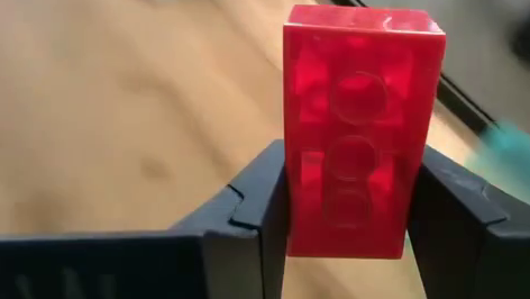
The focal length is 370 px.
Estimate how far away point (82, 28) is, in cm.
31.5
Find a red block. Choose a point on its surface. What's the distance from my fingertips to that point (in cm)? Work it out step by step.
Where the fingertips would meet: pixel (352, 158), depth ≈ 10.9 cm
Red block: pixel (361, 126), depth ≈ 8.1 cm
Ahead = object depth - fingertip depth = 8.1 - 10.9 = -2.8 cm
Right of the fingertips ≈ -0.1 cm
Down from the fingertips ≈ -1.2 cm
Straight-line distance = sqrt(ahead^2 + right^2 + down^2) = sqrt((-2.8)^2 + (-0.1)^2 + (-1.2)^2) = 3.0 cm
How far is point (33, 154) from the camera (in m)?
0.24
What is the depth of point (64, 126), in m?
0.26
